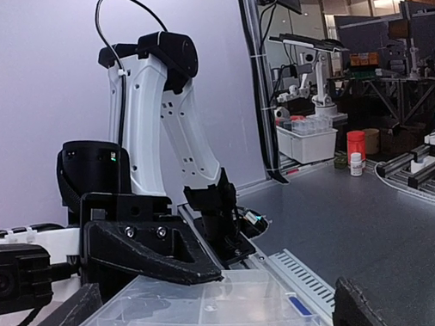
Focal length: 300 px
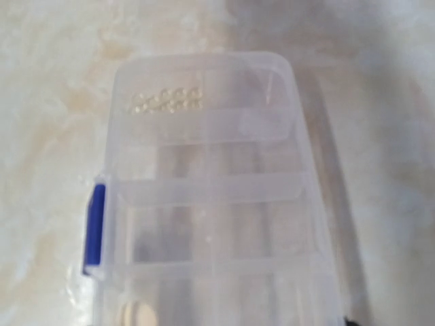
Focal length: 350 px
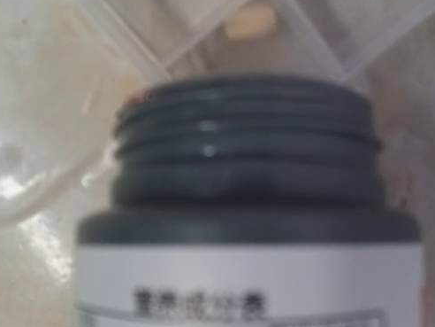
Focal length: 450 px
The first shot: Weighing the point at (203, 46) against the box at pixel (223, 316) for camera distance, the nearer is the box at pixel (223, 316).
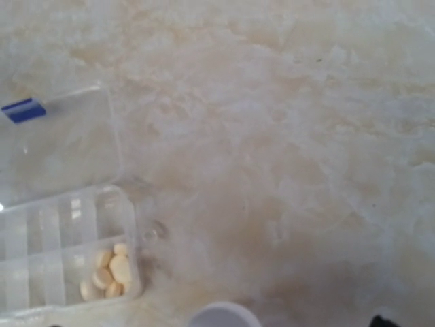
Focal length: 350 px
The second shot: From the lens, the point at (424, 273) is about 115 millimeters away.
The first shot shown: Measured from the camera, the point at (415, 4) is 2636 millimeters away.
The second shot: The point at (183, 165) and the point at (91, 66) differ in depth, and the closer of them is the point at (183, 165).
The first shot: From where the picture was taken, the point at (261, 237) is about 596 millimeters away.
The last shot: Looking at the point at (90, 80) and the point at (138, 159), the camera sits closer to the point at (138, 159).
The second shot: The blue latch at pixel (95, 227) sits 95 millimeters from the camera.
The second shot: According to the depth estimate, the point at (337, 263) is 120 millimeters from the camera.
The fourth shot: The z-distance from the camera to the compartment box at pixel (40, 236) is 204 millimeters.
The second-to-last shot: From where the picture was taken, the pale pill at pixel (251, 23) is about 104 millimeters away.
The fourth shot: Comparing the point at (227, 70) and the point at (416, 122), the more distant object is the point at (227, 70).
